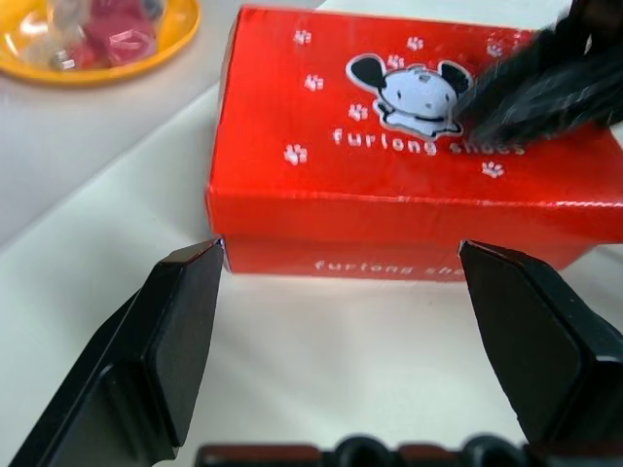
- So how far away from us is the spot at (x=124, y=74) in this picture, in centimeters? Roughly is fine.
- About 30 cm.
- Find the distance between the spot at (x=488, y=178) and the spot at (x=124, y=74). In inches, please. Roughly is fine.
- 11 in
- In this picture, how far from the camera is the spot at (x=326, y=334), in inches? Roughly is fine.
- Roughly 8 in.
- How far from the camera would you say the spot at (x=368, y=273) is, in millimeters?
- Approximately 216 mm.
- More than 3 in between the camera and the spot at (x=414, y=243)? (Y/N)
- Y.
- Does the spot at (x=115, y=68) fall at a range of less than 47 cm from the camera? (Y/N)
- Y.
